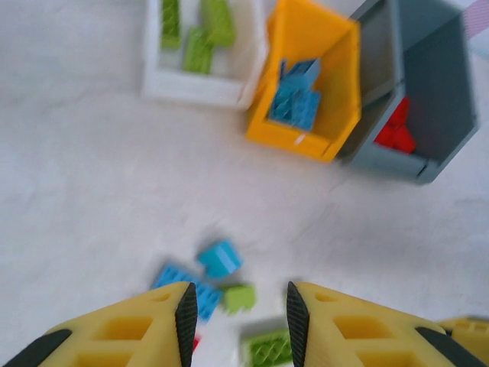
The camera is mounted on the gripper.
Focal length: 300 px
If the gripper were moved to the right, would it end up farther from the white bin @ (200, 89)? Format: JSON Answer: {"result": true}
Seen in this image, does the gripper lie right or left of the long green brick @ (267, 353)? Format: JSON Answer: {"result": "left"}
